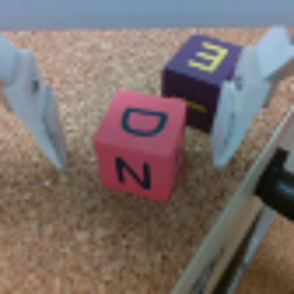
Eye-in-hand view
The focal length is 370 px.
Query: How much jaw opening does the pink block require? Use a full sentence.
Result: For the pink block, the width is 3.6 cm.
Query: Camera-to-pink block range? Use a full sentence.
Result: The pink block appears at a camera distance of 15.6 cm.
